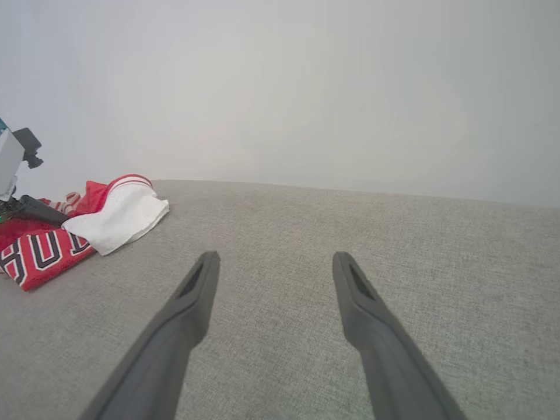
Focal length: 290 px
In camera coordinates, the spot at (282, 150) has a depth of 57.8 centimeters.
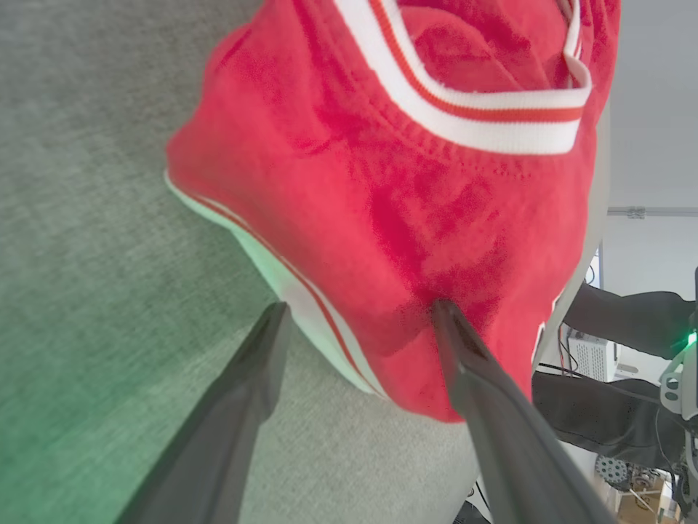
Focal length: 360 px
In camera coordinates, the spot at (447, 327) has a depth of 9.2 centimeters.
